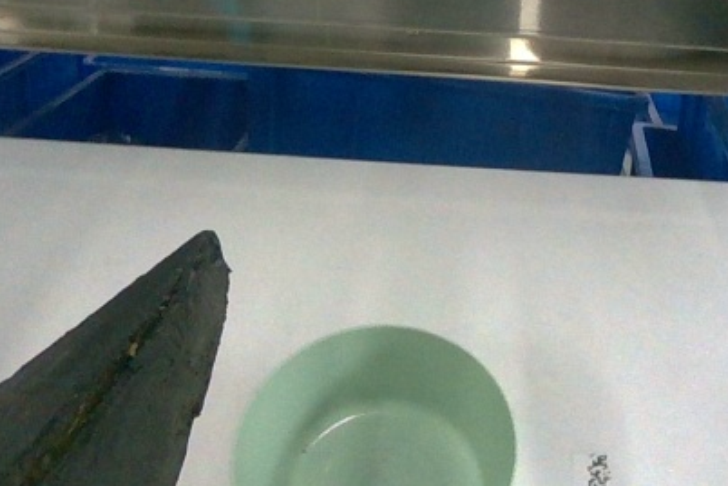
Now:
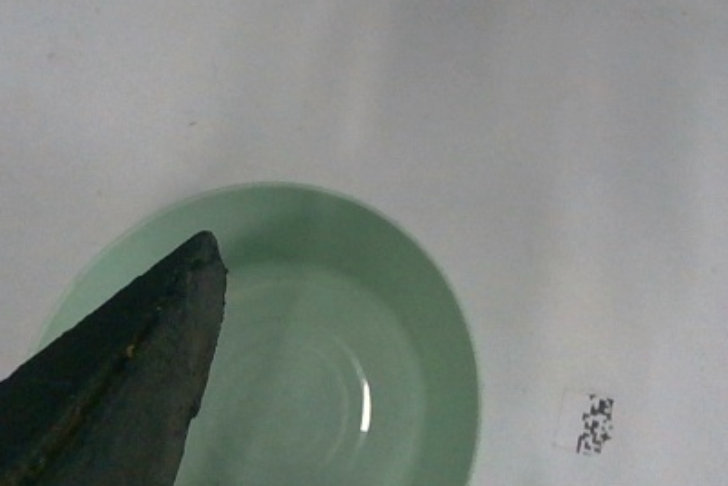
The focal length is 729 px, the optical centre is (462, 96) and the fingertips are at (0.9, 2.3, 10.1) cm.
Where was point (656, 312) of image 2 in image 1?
[621, 398]
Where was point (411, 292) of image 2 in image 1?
[458, 397]
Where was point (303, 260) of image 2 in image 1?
[378, 396]
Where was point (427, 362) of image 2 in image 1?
[476, 443]
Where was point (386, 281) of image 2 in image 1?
[437, 398]
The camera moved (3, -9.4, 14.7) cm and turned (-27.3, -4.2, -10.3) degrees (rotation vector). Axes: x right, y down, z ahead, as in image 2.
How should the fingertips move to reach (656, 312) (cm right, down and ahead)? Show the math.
In image 1: (621, 398)
Lens distortion: small
Without the rotation = (621, 398) rotated by (27.3, 4.2, 10.3) degrees = (640, 64)
Disparity in y = 64 − 312 = -248 px
Pixels from centre = 64 − 96 = -32 px
Depth = (focal length × move down − pixels from centre × move ahead) / disparity = (729 × (-9.4) − (-32) × 14.7) / (-248) = (-6852.6 − (-470.4)) / (-248) = -6382.2 / (-248) = 25.7 cm
Right of the camera = (x − centre x) × depth / focal length = (656 − 462) × 25.7 / 729 = 6.8 cm
Down from the camera = (y − centre y) × depth / focal length = (312 − 96) × 25.7 / 729 = 7.6 cm
Offset = (right, down, depth) − fingertips = (6.8, 7.6, 25.7) − (0.9, 2.3, 10.1) = (5.9, 5.3, 15.6) cm
Between the fingers? no
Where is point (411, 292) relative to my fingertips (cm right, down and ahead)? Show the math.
In image 1: (458, 397)
Lens distortion: small
Without the rotation = (458, 397) rotated by (27.3, 4.2, 10.3) degrees = (491, 35)
Disparity in y = 35 − 292 = -257 px
Pixels from centre = 35 − 96 = -61 px
Depth = (focal length × move down − pixels from centre × move ahead) / disparity = (729 × (-9.4) − (-61) × 14.7) / (-257) = (-6852.6 − (-896.7)) / (-257) = -5955.9 / (-257) = 23.2 cm
Right of the camera = (x − centre x) × depth / focal length = (411 − 462) × 23.2 / 729 = -1.6 cm
Down from the camera = (y − centre y) × depth / focal length = (292 − 96) × 23.2 / 729 = 6.2 cm
Offset = (right, down, depth) − fingertips = (-1.6, 6.2, 23.2) − (0.9, 2.3, 10.1) = (-2.5, 3.9, 13.1) cm
Between the fingers? no
